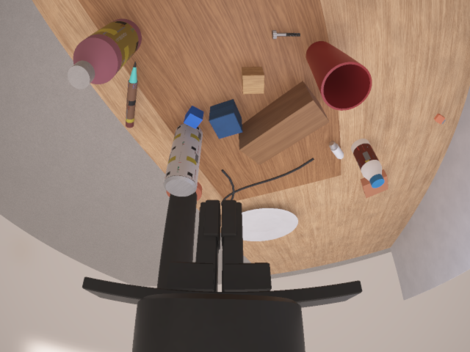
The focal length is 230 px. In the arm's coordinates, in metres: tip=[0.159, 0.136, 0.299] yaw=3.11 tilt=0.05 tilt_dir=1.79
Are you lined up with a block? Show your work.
Block: pixel (193, 117)
Where the gripper would land: (226, 40)
Error right in the image ~ -0.057 m
Error up in the image ~ -0.126 m
Image right, in the arm's axes = (cos(yaw), sin(yaw)) = (cos(3.11), sin(3.11)) = (-1.000, 0.032)
Image up, in the arm's axes = (-sin(yaw), cos(yaw)) = (-0.032, -1.000)
Move = error right * image right + error up * image up = -0.057 * (-1.000, 0.032) + (-0.126) * (-0.032, -1.000) = (0.061, 0.124) m
Goal = tip + move = (0.159, 0.136) + (0.061, 0.124) = (0.220, 0.260) m
Distance to move = sqrt(0.061**2 + 0.124**2) = 0.138 m
Lined up (within 0.02 m)? 0.138 >= 0.02, so no
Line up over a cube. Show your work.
Cube: pixel (252, 80)
Where the gripper would land: (226, 40)
Error right in the image ~ 0.040 m
Error up in the image ~ -0.052 m
Image right, in the arm's axes = (cos(yaw), sin(yaw)) = (cos(3.11), sin(3.11)) = (-1.000, 0.032)
Image up, in the arm's axes = (-sin(yaw), cos(yaw)) = (-0.032, -1.000)
Move = error right * image right + error up * image up = 0.040 * (-1.000, 0.032) + (-0.052) * (-0.032, -1.000) = (-0.038, 0.053) m
Goal = tip + move = (0.159, 0.136) + (-0.038, 0.053) = (0.121, 0.189) m
Distance to move = sqrt((-0.038)**2 + 0.053**2) = 0.065 m
Lined up before moving (within 0.02 m)? 0.065 >= 0.02, so no
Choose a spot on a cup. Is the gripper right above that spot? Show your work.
Cup: pixel (342, 81)
Where the gripper would land: (226, 40)
Error right in the image ~ 0.169 m
Error up in the image ~ -0.031 m
Image right, in the arm's axes = (cos(yaw), sin(yaw)) = (cos(3.11), sin(3.11)) = (-1.000, 0.032)
Image up, in the arm's axes = (-sin(yaw), cos(yaw)) = (-0.032, -1.000)
Move = error right * image right + error up * image up = 0.169 * (-1.000, 0.032) + (-0.031) * (-0.032, -1.000) = (-0.168, 0.036) m
Goal = tip + move = (0.159, 0.136) + (-0.168, 0.036) = (-0.009, 0.172) m
Distance to move = sqrt((-0.168)**2 + 0.036**2) = 0.172 m
Lined up (within 0.02 m)? 0.172 >= 0.02, so no
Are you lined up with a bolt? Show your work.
Bolt: pixel (283, 34)
Where the gripper would land: (226, 40)
Error right in the image ~ 0.082 m
Error up in the image ~ 0.016 m
Image right, in the arm's axes = (cos(yaw), sin(yaw)) = (cos(3.11), sin(3.11)) = (-1.000, 0.032)
Image up, in the arm's axes = (-sin(yaw), cos(yaw)) = (-0.032, -1.000)
Move = error right * image right + error up * image up = 0.082 * (-1.000, 0.032) + 0.016 * (-0.032, -1.000) = (-0.083, -0.013) m
Goal = tip + move = (0.159, 0.136) + (-0.083, -0.013) = (0.076, 0.123) m
Distance to move = sqrt((-0.083)**2 + (-0.013)**2) = 0.084 m
Lined up (within 0.02 m)? 0.084 >= 0.02, so no
